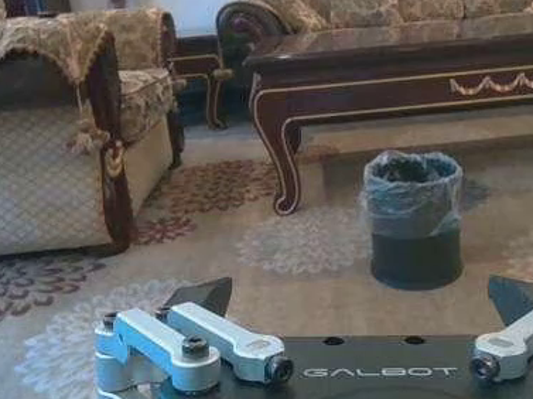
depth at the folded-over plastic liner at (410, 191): 4.0 feet
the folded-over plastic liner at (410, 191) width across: 0.7 feet
